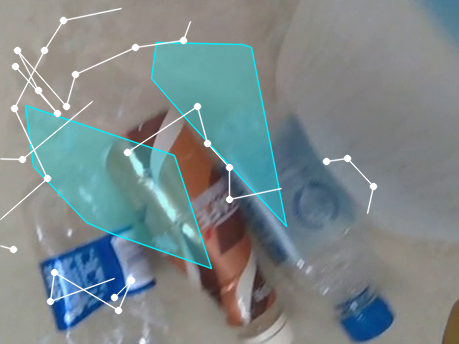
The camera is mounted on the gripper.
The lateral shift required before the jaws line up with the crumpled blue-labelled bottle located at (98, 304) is 6.2 cm to the left.
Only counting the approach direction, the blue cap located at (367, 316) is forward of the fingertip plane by 14.6 cm.
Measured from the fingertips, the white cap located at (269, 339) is 21.9 cm away.
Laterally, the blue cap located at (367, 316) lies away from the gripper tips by 9.9 cm to the right.
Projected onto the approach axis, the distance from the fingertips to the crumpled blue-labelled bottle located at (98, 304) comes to 14.5 cm.
